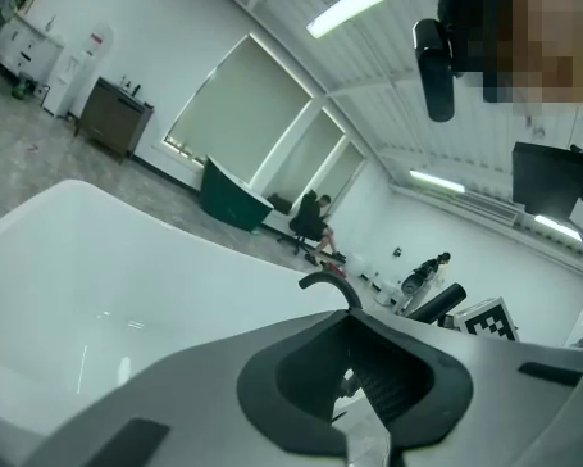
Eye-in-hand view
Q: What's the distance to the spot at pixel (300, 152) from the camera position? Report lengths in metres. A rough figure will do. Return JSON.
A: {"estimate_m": 3.7}
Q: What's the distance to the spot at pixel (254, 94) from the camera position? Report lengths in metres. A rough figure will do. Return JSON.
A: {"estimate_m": 2.9}
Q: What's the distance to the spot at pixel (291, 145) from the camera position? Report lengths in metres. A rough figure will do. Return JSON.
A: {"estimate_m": 3.5}
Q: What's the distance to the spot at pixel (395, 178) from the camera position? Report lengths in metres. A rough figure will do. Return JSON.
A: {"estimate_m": 4.5}
